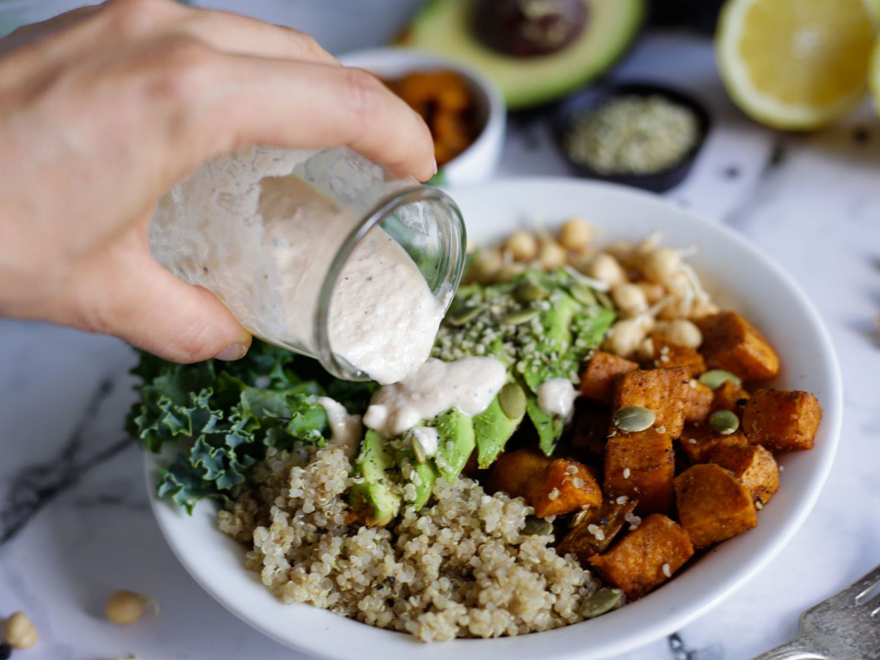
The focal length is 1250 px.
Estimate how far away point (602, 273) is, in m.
0.418
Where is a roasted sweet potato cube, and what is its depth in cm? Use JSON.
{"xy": [645, 556], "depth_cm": 34.4}
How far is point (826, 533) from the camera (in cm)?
37.8
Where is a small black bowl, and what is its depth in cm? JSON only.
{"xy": [630, 90], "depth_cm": 53.6}
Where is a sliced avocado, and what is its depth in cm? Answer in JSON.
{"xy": [375, 482], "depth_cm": 35.5}
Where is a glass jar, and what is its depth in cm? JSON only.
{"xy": [319, 255], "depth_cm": 30.9}
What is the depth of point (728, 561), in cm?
33.7
